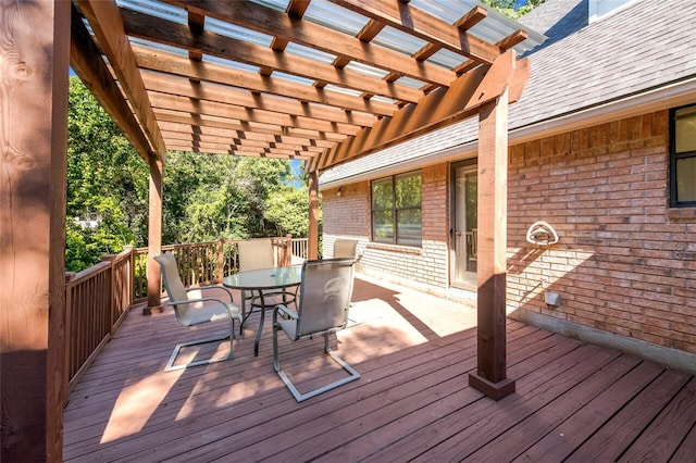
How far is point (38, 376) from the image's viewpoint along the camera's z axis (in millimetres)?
1028

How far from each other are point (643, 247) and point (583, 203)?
0.71 meters

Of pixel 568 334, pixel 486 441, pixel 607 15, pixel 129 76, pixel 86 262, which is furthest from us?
pixel 86 262

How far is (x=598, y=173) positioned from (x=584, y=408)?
8.13 feet

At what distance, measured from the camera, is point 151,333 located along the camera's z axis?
13.1ft

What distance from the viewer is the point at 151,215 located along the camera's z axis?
16.0ft

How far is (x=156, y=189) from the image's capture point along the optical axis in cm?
489

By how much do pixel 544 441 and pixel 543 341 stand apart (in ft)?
6.16

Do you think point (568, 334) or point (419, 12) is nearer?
point (419, 12)

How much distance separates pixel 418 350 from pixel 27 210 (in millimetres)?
3288

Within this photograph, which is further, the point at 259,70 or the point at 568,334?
the point at 568,334

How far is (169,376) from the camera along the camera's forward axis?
2.86 m

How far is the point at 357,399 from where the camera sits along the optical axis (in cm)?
246

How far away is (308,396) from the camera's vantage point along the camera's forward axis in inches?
97.7

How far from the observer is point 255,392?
2.58 m

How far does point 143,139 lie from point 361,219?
521 cm

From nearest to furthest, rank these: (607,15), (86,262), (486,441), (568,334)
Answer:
1. (486,441)
2. (568,334)
3. (607,15)
4. (86,262)

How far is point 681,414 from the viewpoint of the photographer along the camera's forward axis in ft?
7.34

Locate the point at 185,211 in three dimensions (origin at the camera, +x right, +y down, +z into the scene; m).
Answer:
(-7.78, -0.96, 14.45)

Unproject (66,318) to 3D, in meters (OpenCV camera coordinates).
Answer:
(-2.25, 0.70, 2.42)

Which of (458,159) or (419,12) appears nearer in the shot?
(419,12)

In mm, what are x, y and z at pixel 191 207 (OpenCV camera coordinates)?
(-7225, -1133, 13977)

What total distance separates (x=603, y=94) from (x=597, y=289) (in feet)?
6.92
